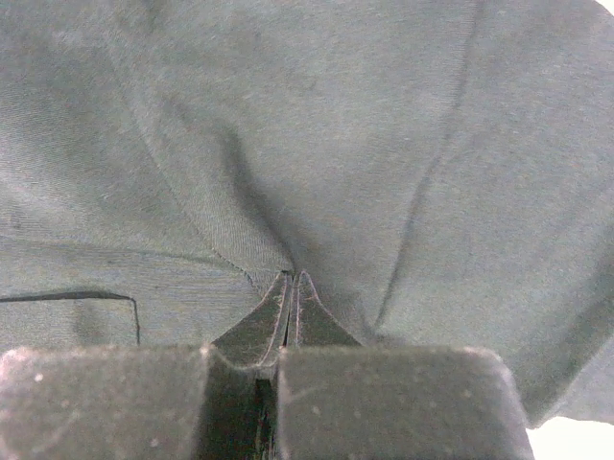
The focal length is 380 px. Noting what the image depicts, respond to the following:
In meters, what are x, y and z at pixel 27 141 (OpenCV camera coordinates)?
(-0.096, -0.031, 0.126)

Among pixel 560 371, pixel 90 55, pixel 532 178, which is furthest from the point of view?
pixel 560 371

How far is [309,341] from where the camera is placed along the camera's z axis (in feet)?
0.265

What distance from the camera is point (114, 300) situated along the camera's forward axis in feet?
0.503

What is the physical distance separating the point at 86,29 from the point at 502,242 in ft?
0.547

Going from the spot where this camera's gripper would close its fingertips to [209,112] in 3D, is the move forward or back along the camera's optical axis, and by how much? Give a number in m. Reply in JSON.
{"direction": "back", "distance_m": 0.020}

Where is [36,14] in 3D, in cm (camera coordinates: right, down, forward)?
(-8.4, -6.7, 11.6)

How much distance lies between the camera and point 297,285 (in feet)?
0.423

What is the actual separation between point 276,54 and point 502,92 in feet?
0.261

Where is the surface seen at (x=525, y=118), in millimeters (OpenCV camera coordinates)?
(78, -41, 135)

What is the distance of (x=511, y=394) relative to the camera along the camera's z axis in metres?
0.031

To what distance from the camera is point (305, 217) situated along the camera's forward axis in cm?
14.4

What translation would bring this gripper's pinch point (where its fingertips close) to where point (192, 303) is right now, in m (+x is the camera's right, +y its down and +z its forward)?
(-0.042, 0.010, 0.006)

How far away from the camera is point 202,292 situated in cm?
15.3

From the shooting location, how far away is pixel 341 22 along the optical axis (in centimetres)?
12.1

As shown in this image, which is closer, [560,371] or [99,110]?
[99,110]

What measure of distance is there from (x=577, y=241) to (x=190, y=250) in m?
0.156

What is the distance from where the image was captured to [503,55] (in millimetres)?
126

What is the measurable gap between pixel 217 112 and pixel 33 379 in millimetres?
111

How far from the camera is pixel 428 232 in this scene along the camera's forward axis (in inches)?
5.83

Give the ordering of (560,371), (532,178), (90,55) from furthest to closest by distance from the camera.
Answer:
(560,371), (532,178), (90,55)

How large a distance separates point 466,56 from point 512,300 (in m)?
0.102

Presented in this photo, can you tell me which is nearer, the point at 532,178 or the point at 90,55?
the point at 90,55

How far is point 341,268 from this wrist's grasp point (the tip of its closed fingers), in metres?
0.020

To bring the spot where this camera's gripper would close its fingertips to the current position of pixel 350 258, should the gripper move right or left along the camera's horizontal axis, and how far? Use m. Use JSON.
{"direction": "right", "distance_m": 0.023}

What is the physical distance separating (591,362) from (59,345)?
0.239 m
